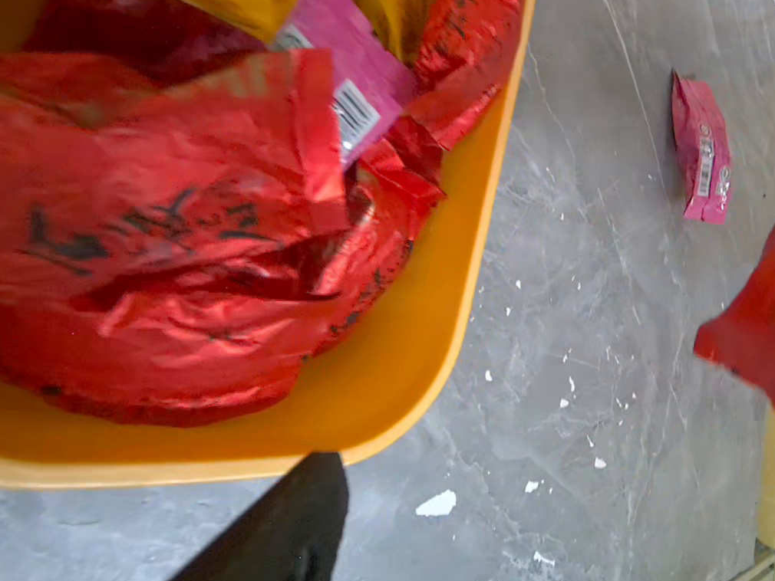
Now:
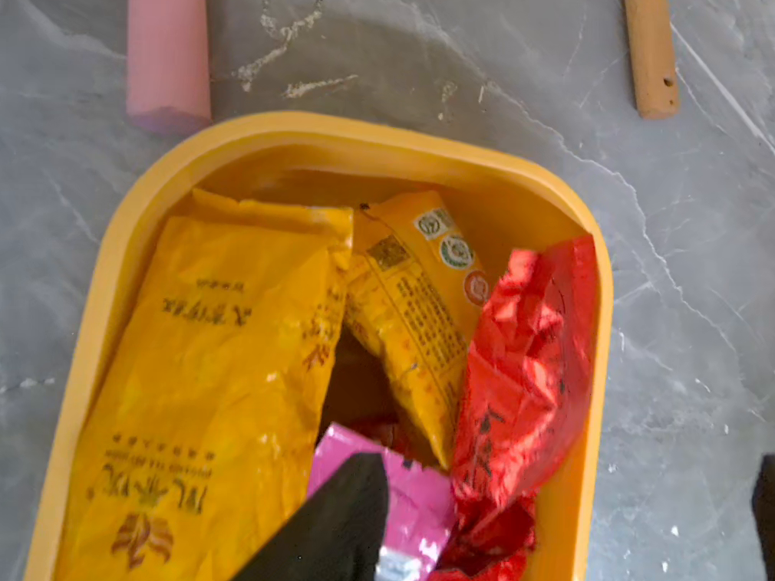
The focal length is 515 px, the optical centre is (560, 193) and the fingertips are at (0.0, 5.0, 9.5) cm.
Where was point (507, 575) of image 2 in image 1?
[418, 207]
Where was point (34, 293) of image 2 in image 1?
out of view
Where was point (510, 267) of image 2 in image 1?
out of view
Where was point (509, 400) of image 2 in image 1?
out of view
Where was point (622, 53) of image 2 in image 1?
out of view
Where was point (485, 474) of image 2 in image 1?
[458, 37]
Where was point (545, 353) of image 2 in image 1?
out of view
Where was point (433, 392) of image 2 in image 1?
out of view
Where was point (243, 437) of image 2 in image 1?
out of view
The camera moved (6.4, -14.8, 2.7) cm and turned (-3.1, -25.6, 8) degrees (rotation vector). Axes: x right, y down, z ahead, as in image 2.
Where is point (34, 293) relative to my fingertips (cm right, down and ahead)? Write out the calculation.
In image 1: out of view, so can't triangulate
Estimated depth ≈ 18.5 cm
Right of the camera ≈ -19.0 cm
Down from the camera ≈ 3.4 cm
From the fingertips = (right, down, depth) - fingertips = (-19.0, 3.4, 18.5) - (0.0, 5.0, 9.5) = (-19.0, -1.6, 9.0) cm
Between the fingers? no
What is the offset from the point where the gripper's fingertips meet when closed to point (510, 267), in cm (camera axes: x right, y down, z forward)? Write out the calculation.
In image 1: out of view, so can't triangulate
Estimated depth ≈ 16.3 cm
Right of the camera = (x - centre x) · depth / focal length = (510 - 560) · 16.3 / 515 = -1.6 cm
Down from the camera = (y - centre y) · depth / focal length = (267 - 193) · 16.3 / 515 = 2.3 cm
From the fingertips = (right, down, depth) - fingertips = (-1.6, 2.3, 16.3) - (0.0, 5.0, 9.5) = (-1.6, -2.7, 6.8) cm
Between the fingers? no
